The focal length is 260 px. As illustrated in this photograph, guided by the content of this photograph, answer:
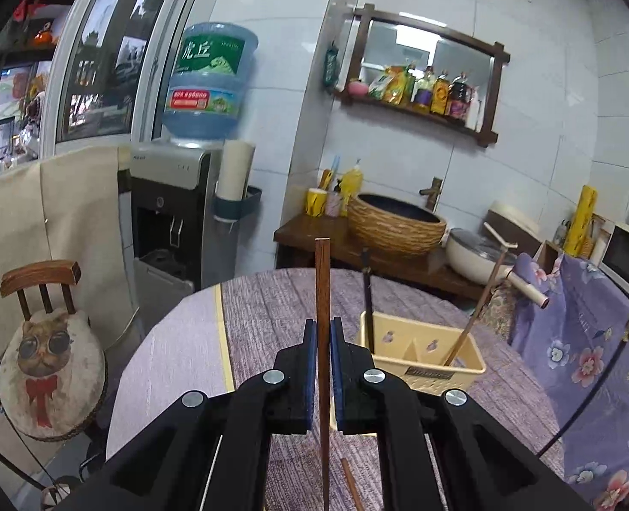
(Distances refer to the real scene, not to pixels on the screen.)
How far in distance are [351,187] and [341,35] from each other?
0.719m

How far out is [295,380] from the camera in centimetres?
7.9

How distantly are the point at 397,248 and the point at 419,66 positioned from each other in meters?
0.871

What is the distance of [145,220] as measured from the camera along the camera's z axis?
763 millimetres

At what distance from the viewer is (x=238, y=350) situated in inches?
14.89

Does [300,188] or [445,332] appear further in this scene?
[300,188]

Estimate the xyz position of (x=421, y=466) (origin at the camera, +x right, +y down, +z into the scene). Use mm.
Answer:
(24, 47, 41)

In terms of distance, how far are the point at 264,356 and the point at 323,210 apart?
2.750 ft

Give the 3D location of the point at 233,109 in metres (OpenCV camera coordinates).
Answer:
(-0.256, -0.458, 0.705)

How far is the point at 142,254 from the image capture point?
817 mm

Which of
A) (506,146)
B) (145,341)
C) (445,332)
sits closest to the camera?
(445,332)

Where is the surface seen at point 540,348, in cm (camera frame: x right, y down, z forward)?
(83.9, 34.7, 66.1)

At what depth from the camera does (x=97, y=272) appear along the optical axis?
663mm

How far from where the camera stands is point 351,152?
3.782 ft

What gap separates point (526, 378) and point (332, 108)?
1.255m

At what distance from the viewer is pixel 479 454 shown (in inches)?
1.55

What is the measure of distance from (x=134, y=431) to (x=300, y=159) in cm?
93.9

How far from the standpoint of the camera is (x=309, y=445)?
26.0 centimetres

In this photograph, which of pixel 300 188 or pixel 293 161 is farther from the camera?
pixel 300 188

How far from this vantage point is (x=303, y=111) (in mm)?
793

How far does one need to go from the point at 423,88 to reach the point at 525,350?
109.5 centimetres

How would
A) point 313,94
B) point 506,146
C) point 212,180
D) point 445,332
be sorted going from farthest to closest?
point 506,146
point 313,94
point 212,180
point 445,332

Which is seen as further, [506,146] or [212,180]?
[506,146]
